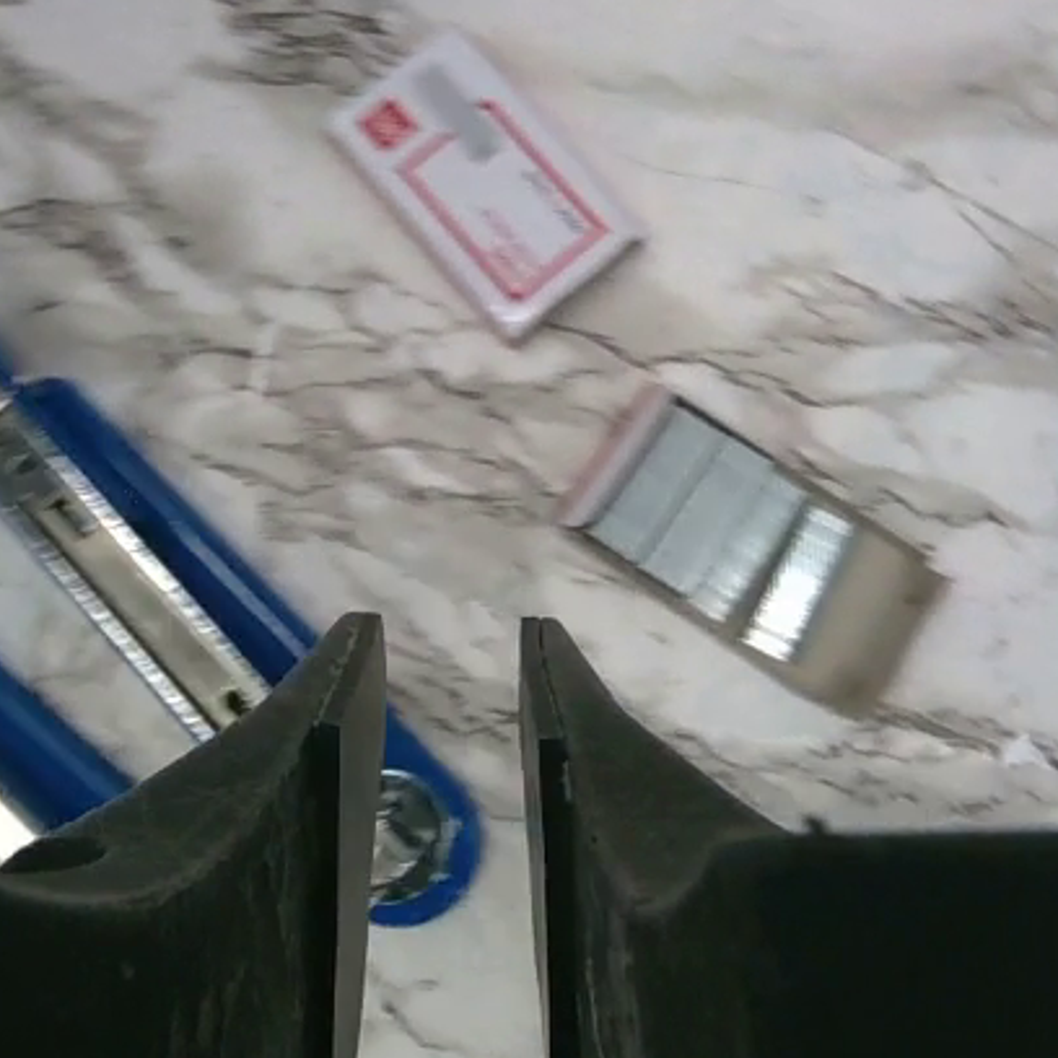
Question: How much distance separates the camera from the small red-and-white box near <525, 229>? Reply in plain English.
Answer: Its depth is about 256 mm.

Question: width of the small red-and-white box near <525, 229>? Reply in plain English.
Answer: 39 mm or so.

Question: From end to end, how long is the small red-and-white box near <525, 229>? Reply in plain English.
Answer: Approximately 68 mm.

